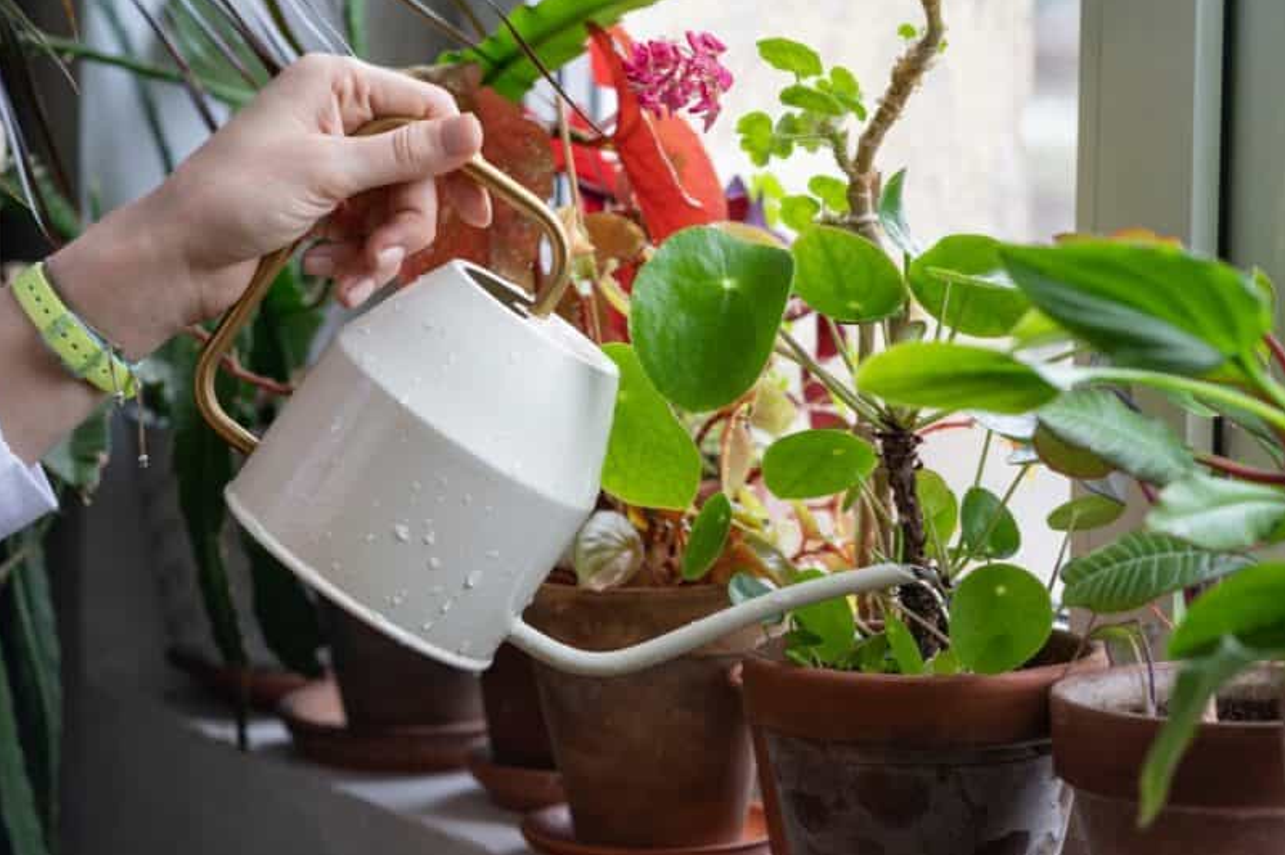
Is the white watering can at (454,462)'s width bigger than 200 millimetres?
no
Work out how far the white watering can at (454,462) is from the camera's viewpoint. No need to be exact.
It's roughly 939 millimetres from the lens.
In person, which is bigger, the watering can spout at (711,624) or the white watering can at (454,462)?
The white watering can, at its longest.
